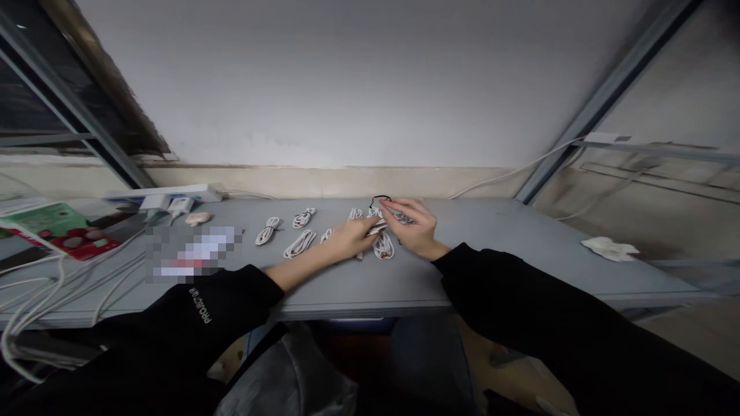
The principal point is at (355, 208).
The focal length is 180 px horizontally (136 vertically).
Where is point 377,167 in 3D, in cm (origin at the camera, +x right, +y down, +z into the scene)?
(6.2, -15.4, 51.7)

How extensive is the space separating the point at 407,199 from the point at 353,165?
285 mm

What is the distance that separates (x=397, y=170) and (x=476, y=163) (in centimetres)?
23.9

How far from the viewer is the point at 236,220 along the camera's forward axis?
0.454 m

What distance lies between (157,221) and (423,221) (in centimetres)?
58.6

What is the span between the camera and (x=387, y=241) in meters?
0.374

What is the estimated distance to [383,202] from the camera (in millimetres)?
274

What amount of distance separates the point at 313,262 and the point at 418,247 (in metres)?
0.156

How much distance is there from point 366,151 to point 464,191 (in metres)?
0.363

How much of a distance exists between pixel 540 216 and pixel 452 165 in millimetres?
312

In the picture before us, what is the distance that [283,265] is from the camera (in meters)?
0.253

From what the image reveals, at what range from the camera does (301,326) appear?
44.0 centimetres

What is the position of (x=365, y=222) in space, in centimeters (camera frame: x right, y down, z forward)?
(1.6, 2.9, 28.7)

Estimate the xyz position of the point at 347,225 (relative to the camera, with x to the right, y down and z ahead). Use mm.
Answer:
(-13, 36, 287)

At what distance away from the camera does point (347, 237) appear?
27.8cm

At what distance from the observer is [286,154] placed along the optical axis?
1.614 ft

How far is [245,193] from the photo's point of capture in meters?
0.555

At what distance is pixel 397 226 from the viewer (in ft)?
0.881
